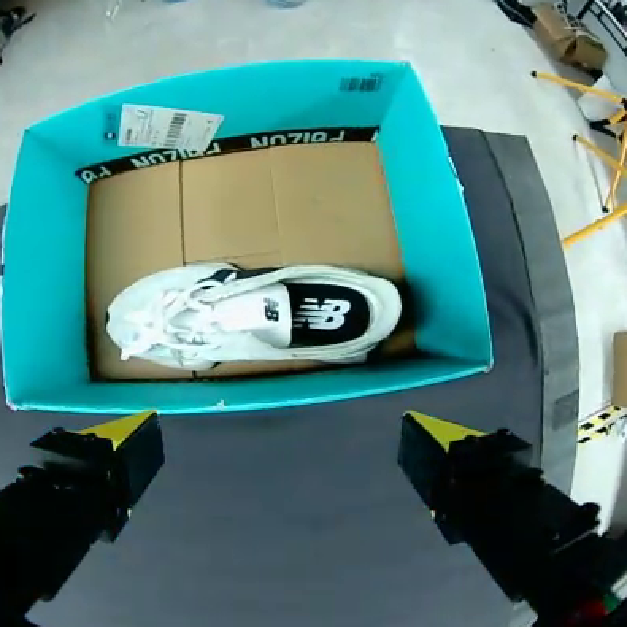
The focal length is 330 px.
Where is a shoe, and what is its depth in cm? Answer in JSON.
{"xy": [192, 316], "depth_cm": 28.8}
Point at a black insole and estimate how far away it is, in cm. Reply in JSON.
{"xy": [330, 313], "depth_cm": 31.7}
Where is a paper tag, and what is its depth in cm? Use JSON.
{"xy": [148, 126], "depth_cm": 30.5}
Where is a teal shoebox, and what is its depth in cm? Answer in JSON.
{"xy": [288, 102], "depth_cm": 30.4}
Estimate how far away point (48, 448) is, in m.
0.062
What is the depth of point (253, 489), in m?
0.344
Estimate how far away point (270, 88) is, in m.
0.279
